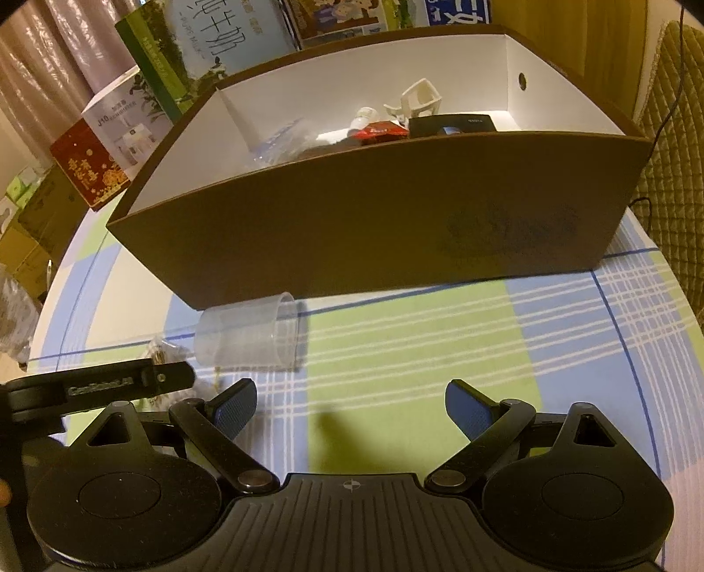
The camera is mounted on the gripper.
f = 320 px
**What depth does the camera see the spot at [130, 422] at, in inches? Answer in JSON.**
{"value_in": 2.7}

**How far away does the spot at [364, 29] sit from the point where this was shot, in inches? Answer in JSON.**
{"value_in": 13.1}

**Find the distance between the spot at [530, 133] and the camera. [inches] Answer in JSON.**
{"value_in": 4.6}

